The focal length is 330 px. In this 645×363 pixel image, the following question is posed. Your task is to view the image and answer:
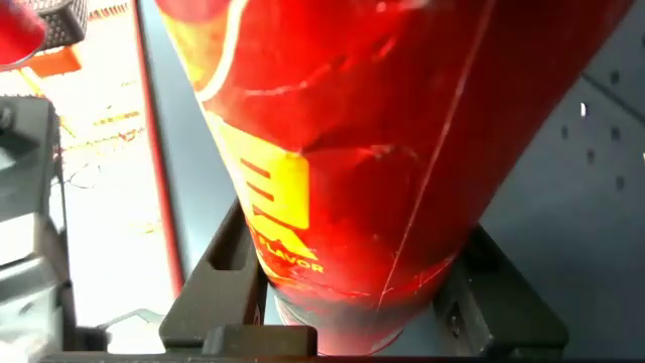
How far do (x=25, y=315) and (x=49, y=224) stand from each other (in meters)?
0.092

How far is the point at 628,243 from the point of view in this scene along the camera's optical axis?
227mm

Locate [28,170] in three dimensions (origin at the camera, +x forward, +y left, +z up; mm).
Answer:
(375, 338, 14)

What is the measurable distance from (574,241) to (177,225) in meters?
0.285

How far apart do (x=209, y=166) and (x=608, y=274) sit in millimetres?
300

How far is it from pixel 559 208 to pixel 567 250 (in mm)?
32

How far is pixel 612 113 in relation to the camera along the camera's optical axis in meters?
0.213

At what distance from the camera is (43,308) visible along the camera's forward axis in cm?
31.5

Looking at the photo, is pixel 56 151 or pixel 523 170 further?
pixel 56 151

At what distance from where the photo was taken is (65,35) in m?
0.547

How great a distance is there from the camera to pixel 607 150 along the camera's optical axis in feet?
0.736

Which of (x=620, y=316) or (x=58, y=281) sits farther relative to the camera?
(x=58, y=281)

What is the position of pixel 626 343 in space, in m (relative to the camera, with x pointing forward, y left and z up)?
(0.196, -0.182, -0.096)

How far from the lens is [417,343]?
197mm

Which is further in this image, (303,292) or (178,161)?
(178,161)

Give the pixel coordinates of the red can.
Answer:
(384, 151)

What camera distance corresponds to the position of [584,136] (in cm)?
23.1

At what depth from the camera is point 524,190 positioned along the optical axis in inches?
9.85
